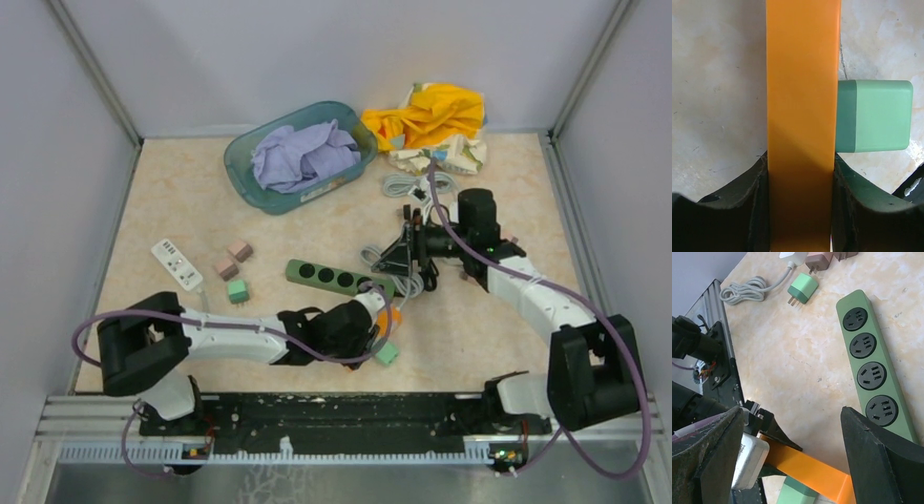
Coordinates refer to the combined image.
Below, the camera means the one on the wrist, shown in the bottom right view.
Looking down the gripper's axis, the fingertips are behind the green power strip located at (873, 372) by 10.2 cm.
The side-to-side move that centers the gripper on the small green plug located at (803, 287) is 1.1 cm right.
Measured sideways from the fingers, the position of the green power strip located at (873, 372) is 9.3 cm right.
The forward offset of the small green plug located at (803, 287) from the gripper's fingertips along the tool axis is 31.1 cm.
